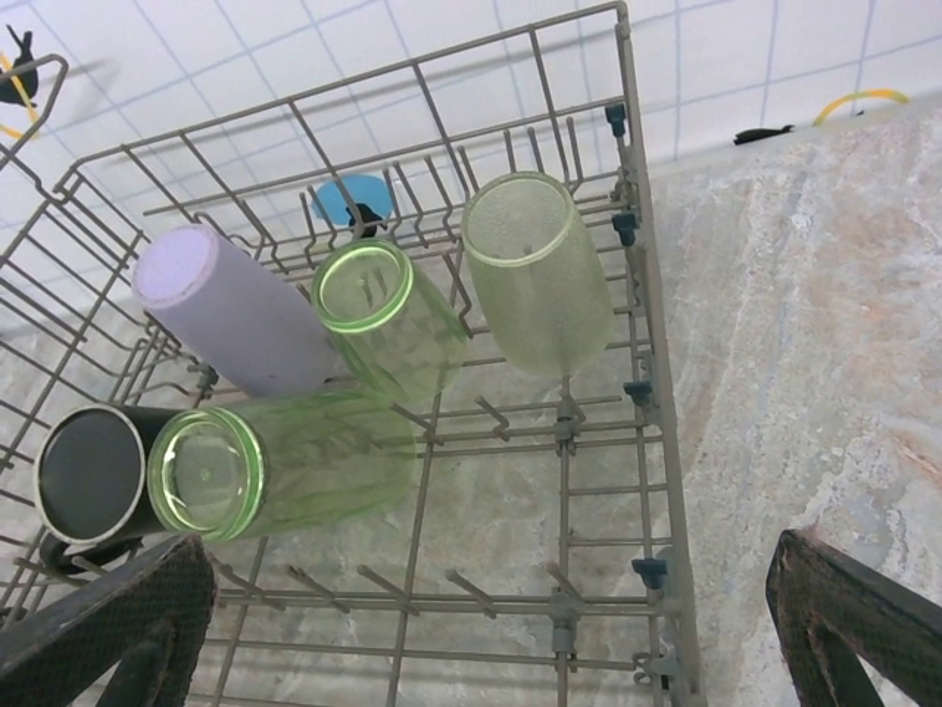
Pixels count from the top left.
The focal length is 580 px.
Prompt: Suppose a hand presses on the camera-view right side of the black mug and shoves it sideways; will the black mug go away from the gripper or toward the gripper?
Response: Away from the gripper

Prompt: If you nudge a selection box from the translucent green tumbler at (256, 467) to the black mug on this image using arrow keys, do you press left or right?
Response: Left

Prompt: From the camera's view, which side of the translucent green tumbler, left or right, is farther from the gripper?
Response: Left

